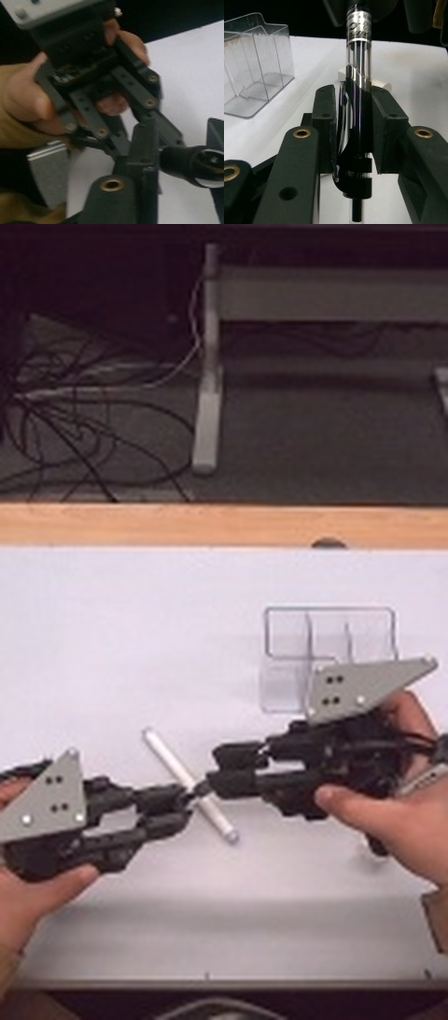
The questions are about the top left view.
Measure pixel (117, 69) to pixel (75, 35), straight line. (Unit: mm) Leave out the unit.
38

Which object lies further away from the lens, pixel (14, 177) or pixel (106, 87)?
pixel (14, 177)

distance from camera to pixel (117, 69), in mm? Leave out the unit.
205

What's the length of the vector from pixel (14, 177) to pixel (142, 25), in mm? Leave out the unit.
490

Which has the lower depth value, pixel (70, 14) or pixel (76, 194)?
pixel (70, 14)

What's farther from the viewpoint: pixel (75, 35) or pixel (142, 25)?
pixel (142, 25)

